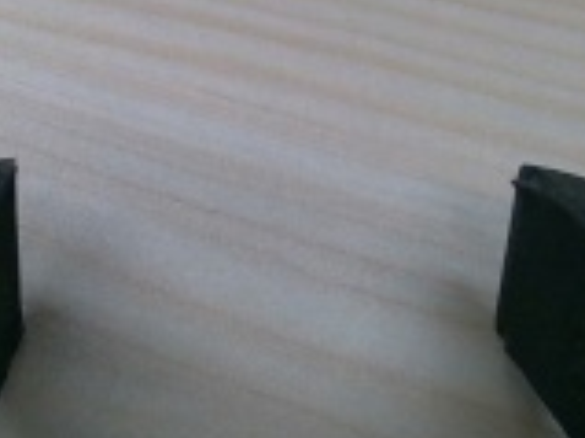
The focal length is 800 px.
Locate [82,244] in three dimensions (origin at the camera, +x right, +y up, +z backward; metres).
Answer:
(-0.029, -0.004, -0.109)

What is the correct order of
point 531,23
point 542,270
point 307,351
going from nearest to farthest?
point 542,270
point 307,351
point 531,23

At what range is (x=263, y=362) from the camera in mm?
105

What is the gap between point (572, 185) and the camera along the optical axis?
8.7cm

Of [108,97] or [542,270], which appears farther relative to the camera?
[108,97]

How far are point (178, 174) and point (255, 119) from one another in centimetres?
1.5

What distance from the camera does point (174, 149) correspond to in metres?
0.118

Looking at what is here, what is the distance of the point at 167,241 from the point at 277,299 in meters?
0.017

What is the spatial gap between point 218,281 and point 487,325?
0.036 m

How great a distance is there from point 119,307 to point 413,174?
0.153 ft

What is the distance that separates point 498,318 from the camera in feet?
0.362

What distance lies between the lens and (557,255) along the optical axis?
8.3 centimetres

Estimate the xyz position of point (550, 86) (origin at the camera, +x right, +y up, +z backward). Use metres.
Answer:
(0.040, 0.021, -0.131)

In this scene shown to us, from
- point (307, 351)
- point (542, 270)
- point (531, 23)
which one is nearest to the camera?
point (542, 270)

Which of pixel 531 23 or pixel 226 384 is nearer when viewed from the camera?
pixel 226 384

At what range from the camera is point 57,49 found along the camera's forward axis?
123 millimetres

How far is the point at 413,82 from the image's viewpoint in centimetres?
12.8

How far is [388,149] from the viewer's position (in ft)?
0.400

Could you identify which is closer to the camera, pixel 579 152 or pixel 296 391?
pixel 296 391

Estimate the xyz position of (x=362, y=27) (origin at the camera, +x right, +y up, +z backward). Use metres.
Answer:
(0.011, 0.032, -0.132)

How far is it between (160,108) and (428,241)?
4.4 cm

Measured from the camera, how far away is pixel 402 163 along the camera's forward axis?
0.121m
